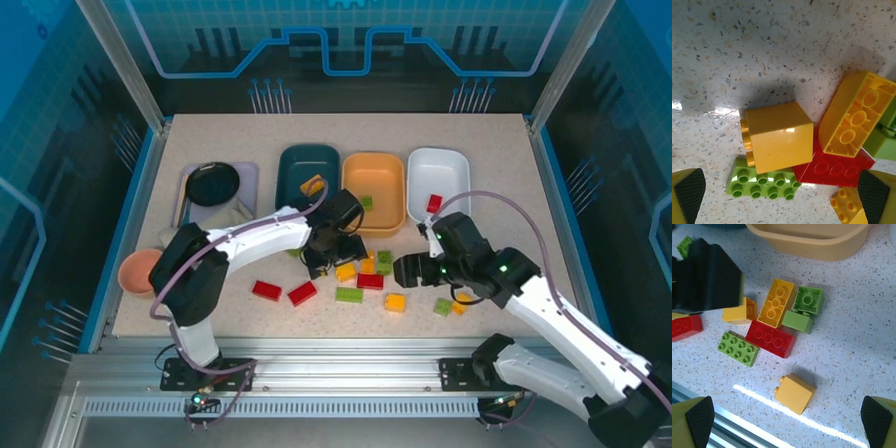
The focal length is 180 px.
the yellow brick at column 778, row 136 camera depth: 4 in
the spot at column 797, row 179 z distance from camera: 6 in
the spot at column 704, row 171 distance to camera: 6 in
the spot at column 688, row 109 distance from viewpoint: 5 in
depth at the spot at column 686, row 195: 3 in
sensor-to-spot at column 807, row 176 distance: 6 in
the spot at column 684, row 146 depth (from camera): 5 in
